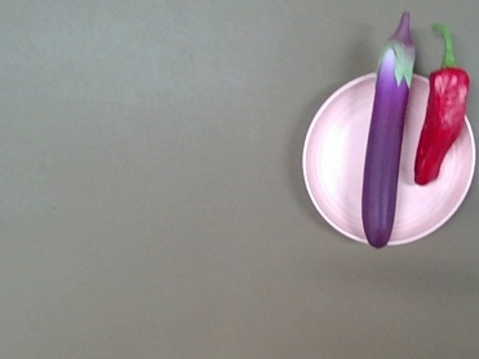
**In a per-half count of items, which half's total, right or left, does the pink plate located at 338,132 add to?**
right

**Reading the image line by line, starting at the top like a page of text, which of the red chili pepper located at 449,82 or the purple eggplant comes later?**
the purple eggplant

**Imagine arms parked at each side of the frame. Which arm, right or left, would need to stretch less to reach the pink plate located at 338,132?**
right

**Reading the photo right to left like a line of Arabic text, do you come to the purple eggplant after or before the photo's centre?**
before

